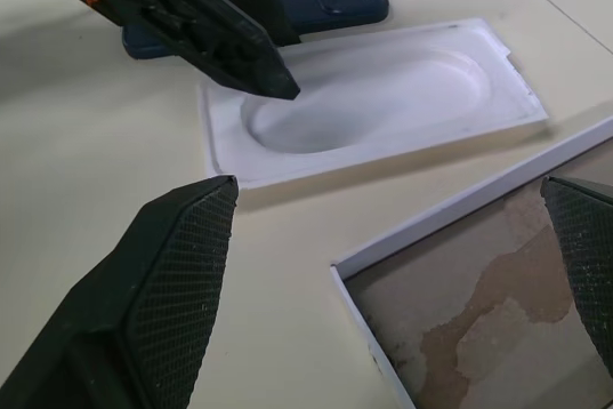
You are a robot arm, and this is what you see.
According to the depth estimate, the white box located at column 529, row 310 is 18.0 cm from the camera.
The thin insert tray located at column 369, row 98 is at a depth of 25.2 cm.
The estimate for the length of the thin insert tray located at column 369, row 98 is 17.5 cm.
